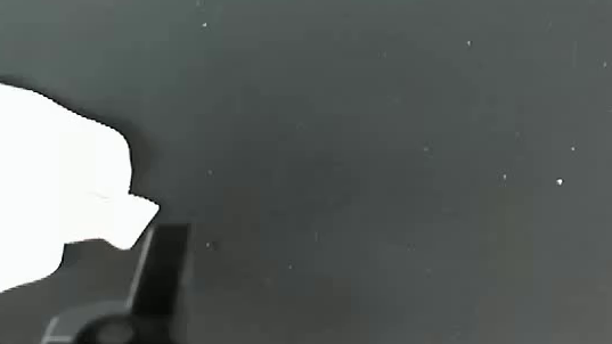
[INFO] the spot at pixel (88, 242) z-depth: 545 mm
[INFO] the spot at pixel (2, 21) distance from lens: 479 mm
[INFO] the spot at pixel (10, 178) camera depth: 494 mm
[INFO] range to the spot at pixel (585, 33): 511 mm
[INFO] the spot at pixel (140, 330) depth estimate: 116 mm
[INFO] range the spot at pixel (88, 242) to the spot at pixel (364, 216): 182 mm
